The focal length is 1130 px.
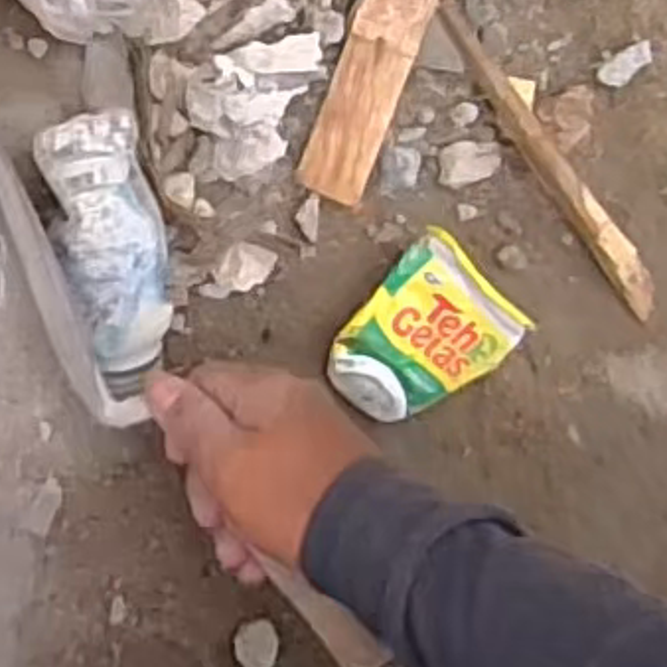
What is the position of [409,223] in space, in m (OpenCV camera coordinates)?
(0.039, -0.058, 0.600)

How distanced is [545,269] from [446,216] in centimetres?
6.1

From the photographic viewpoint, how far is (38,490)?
0.559 m

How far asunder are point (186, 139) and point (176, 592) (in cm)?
22.8

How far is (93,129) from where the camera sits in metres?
0.477

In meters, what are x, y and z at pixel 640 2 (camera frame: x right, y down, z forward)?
(0.160, -0.175, 0.605)

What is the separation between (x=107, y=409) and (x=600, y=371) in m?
0.279

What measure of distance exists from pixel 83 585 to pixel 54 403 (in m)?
0.092

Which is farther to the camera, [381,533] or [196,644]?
[196,644]

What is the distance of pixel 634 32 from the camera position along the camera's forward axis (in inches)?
23.95

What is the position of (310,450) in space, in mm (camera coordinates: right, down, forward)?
(-11, 47, 486)

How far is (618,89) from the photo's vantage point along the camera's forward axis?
0.618m

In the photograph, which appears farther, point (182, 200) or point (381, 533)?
point (182, 200)

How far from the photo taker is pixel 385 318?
57.3 cm

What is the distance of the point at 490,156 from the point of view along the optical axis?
598mm

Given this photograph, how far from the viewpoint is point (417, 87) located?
22.59 inches

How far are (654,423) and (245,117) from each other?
28.9 cm

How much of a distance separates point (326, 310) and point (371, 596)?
183 mm

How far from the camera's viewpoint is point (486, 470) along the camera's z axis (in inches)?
24.95

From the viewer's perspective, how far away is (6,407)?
55.1cm
